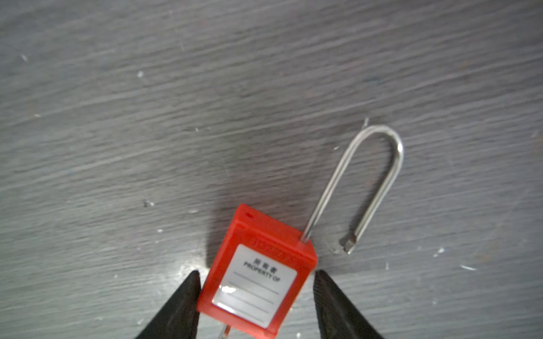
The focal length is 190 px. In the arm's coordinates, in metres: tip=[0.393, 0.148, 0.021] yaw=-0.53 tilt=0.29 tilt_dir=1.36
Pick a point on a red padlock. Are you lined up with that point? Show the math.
Red padlock: pixel (255, 282)
Spot straight below the gripper: (257, 279)
Gap right in the image ≈ 0.001 m
Gap up in the image ≈ 0.009 m
Image right, in the arm's axes = (cos(yaw), sin(yaw)) = (cos(-0.53), sin(-0.53)) = (0.863, -0.506)
Image up, in the arm's axes = (-sin(yaw), cos(yaw)) = (0.506, 0.863)
Move = gap right · image right + gap up · image up = 0.001 · (0.863, -0.506) + 0.009 · (0.506, 0.863) = (0.005, 0.007) m
Goal = tip + move = (0.393, 0.148) + (0.005, 0.007) = (0.398, 0.155) m
Length of the move = √(0.005² + 0.007²) = 0.009 m
Lined up (within 0.02 m)? 0.009 < 0.02, so yes
